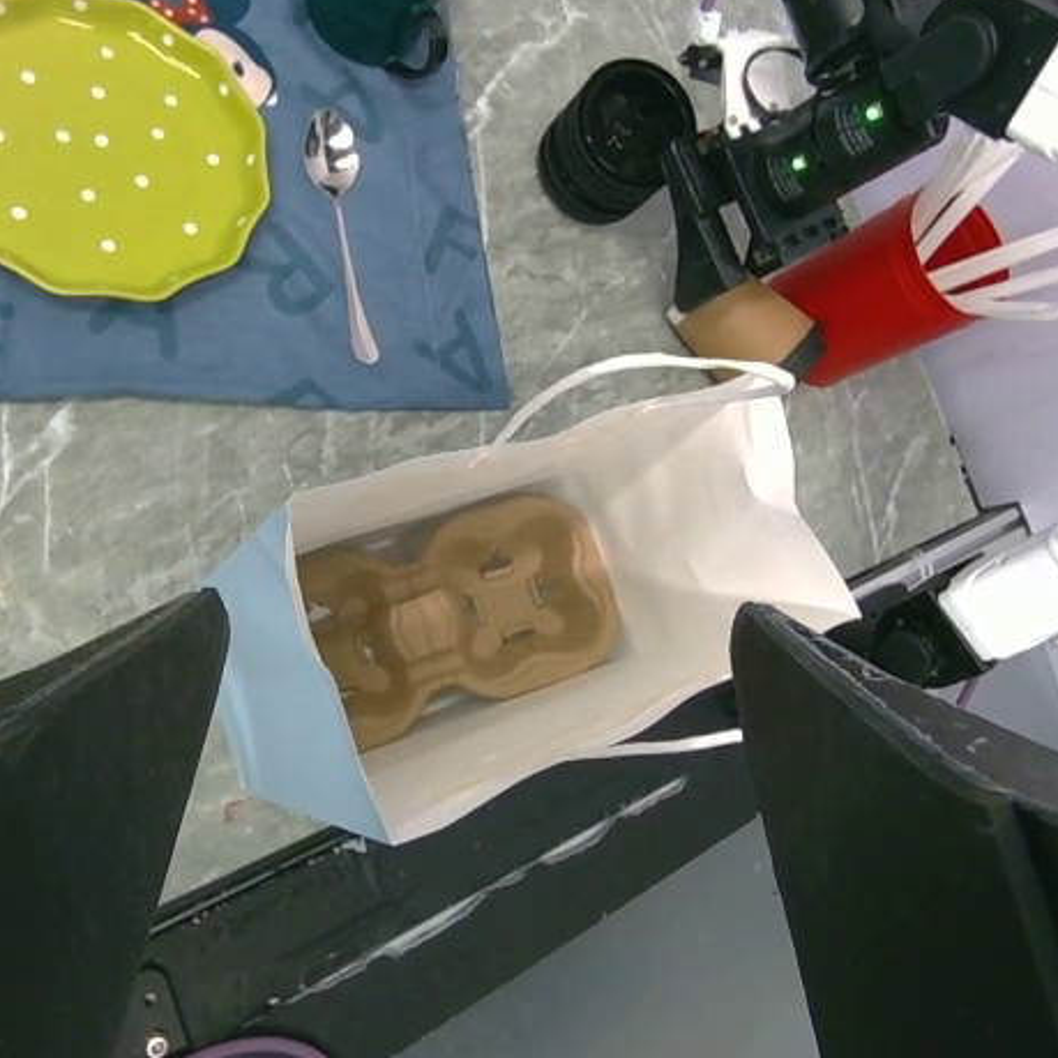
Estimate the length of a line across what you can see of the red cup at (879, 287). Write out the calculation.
Actual size ≈ 15.0 cm
Edges: (812, 318), (999, 233)
Apparent size = √((999 − 812)² + (318 − 233)²) = 205 px
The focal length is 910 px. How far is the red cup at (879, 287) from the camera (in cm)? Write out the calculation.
Depth = focal length × actual size / apparent size = 910 × 15.0 / 205 = 66.6 cm
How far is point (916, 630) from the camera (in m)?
0.591
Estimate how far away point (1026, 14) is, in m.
0.415
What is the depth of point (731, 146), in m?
0.562
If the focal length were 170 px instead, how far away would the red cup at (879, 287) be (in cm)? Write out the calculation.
Depth = focal length × actual size / apparent size = 170 × 15.0 / 205 = 12.4 cm
